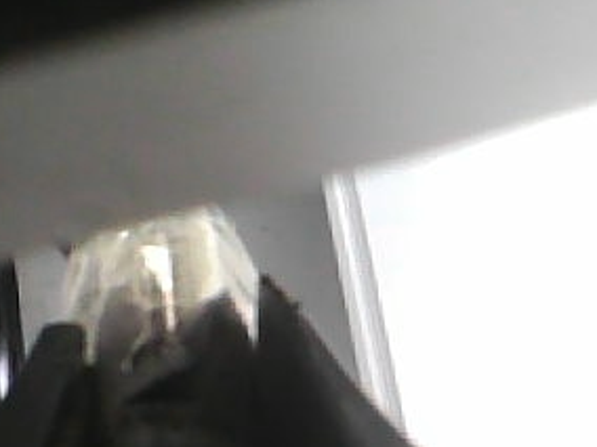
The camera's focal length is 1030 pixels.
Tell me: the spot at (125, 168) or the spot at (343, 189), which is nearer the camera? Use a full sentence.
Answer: Comparing how far the spot at (125, 168) and the spot at (343, 189) are from the camera, the nearer is the spot at (125, 168).
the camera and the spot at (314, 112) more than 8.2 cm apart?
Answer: yes
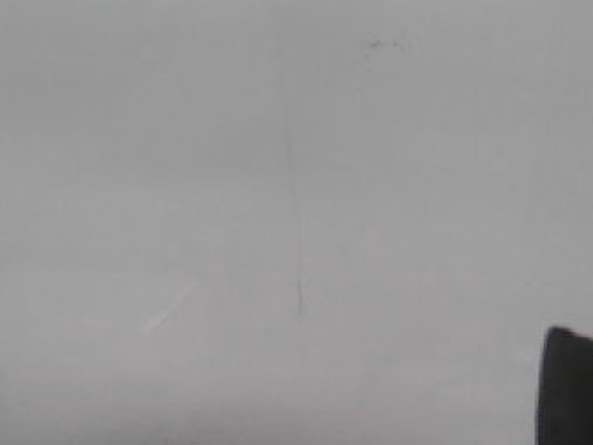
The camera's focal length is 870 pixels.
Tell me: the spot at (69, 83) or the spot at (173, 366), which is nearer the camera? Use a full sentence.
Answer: Comparing how far the spot at (69, 83) and the spot at (173, 366) are from the camera, the nearer is the spot at (69, 83).
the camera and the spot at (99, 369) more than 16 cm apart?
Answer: yes
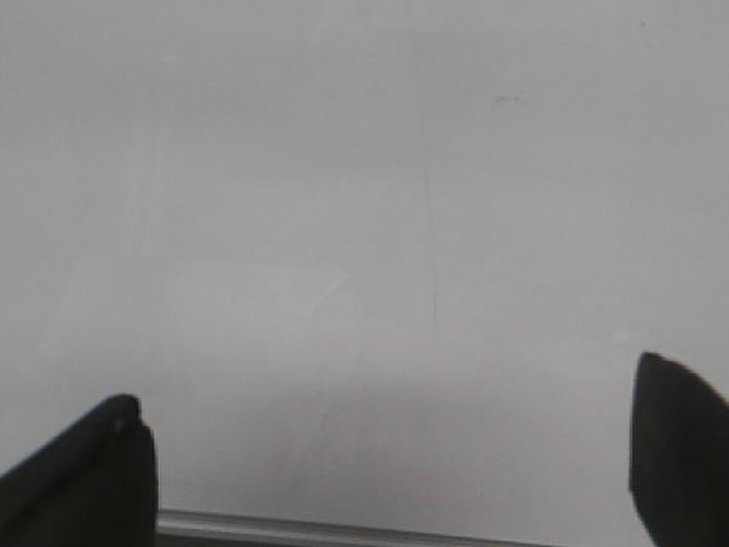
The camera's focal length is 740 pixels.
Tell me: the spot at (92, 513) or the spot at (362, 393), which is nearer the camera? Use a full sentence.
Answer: Comparing how far the spot at (92, 513) and the spot at (362, 393) are from the camera, the nearer is the spot at (92, 513).
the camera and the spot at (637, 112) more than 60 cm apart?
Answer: no
